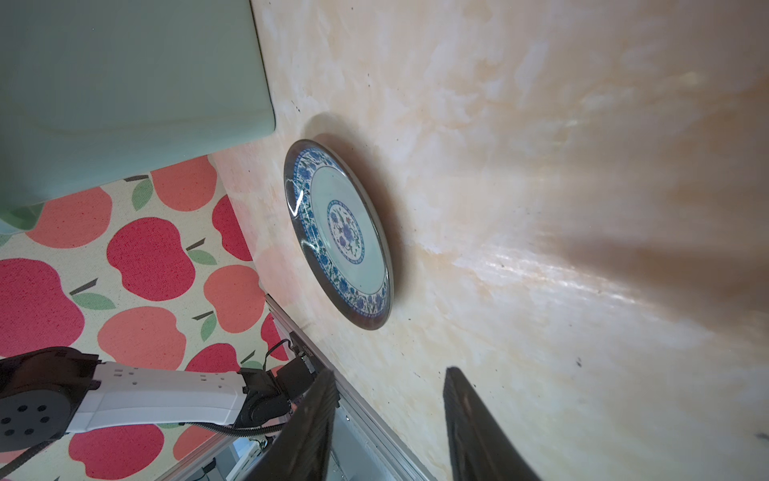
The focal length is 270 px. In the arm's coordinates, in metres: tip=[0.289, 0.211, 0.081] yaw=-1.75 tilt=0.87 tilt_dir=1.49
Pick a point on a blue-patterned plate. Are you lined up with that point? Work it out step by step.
Blue-patterned plate: pixel (335, 219)
Where the gripper would land if it went straight down: (490, 289)
Offset right in the image ~ -0.142 m
Offset up in the image ~ -0.021 m (measured in the arm's xy plane; from this camera angle, the point appears above the landing spot)
Image right, in the arm's axes = (cos(yaw), sin(yaw)) = (cos(-1.75), sin(-1.75)) = (-0.178, -0.984)
Image up, in the arm's axes = (-sin(yaw), cos(yaw)) = (0.984, -0.178)
Move = offset right * image right + offset up * image up = -0.142 * (-0.178, -0.984) + (-0.021) * (0.984, -0.178) = (0.005, 0.143) m
New position = tip + move = (0.289, 0.211) + (0.005, 0.143) = (0.294, 0.354) m
Length of the move = sqrt(0.005**2 + 0.143**2) = 0.143 m
Lined up (within 0.02 m)? 0.143 >= 0.02, so no
